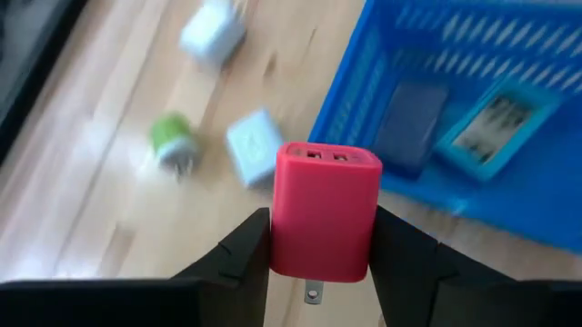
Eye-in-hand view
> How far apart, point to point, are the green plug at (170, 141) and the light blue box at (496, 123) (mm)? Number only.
215
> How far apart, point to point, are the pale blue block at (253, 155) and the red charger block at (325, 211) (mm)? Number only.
119
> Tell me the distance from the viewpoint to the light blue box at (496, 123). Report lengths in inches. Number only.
6.7
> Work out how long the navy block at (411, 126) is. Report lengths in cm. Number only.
6.0
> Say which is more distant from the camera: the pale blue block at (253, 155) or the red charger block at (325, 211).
pale blue block
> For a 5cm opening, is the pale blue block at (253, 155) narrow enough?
yep
